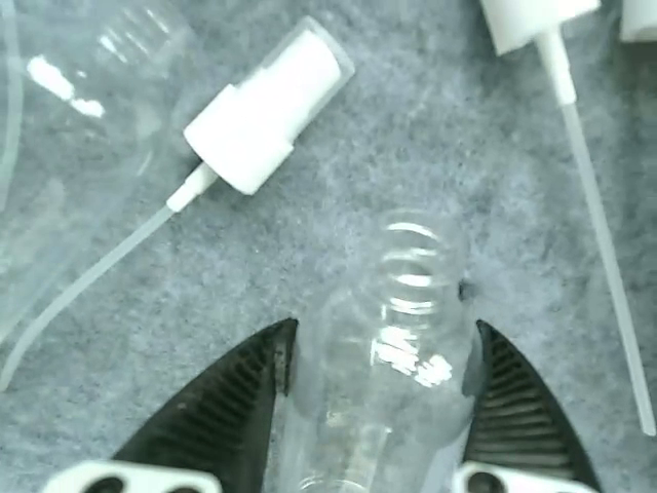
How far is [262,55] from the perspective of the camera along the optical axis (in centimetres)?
12.1

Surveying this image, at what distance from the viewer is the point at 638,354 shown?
0.424 feet

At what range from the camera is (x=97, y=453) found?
15.4 cm

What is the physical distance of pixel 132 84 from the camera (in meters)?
0.123

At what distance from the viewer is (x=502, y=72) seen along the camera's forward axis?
0.122 m

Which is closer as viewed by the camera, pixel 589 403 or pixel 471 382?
pixel 471 382

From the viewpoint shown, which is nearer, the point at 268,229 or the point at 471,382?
the point at 471,382

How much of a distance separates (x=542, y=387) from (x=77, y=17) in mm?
143

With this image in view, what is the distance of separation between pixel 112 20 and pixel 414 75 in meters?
0.079

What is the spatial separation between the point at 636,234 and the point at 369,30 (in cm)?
9.4

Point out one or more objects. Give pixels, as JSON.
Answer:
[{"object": "clear bottle", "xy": [395, 338]}]

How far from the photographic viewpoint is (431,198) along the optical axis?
0.131 meters

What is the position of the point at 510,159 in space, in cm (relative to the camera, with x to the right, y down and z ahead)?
(4.7, -2.4, 12.7)

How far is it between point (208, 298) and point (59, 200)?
50mm

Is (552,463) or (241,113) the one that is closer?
(552,463)

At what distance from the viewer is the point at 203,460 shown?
0.081 metres

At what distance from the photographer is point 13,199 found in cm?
13.1

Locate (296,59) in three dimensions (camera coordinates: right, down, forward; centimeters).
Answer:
(-1.0, -4.4, 10.9)
